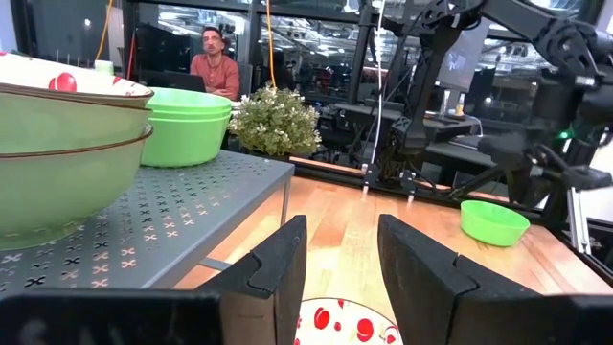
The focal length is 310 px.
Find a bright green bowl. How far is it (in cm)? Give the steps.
Position in the image: (184, 144)
Edge pixels: (184, 120), (187, 165)
Span in pixels = √((187 − 184)² + (165 − 120)²) = 45 px
True span ≈ 4.4 cm
Distance from the camera = focal length × true span / span in pixels = 310 × 4.4 / 45 = 30.3 cm
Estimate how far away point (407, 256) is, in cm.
7.7
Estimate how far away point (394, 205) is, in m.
0.673
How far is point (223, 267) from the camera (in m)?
0.402
